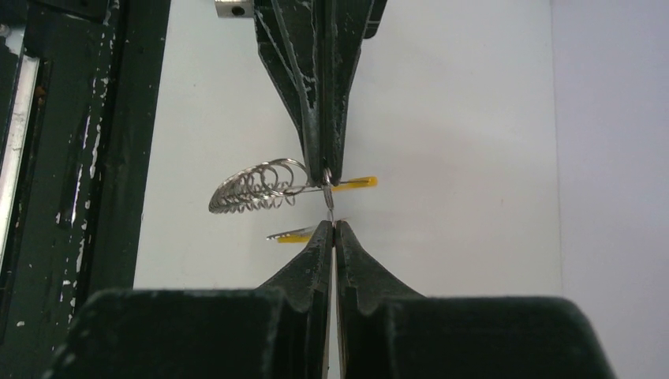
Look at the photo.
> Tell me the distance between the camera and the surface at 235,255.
13.6 inches
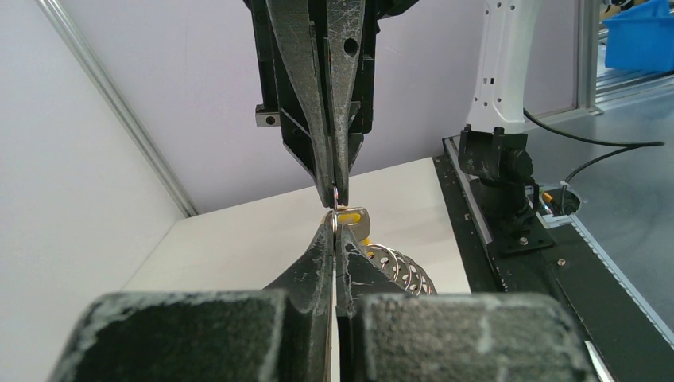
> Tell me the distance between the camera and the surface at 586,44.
26.2 inches
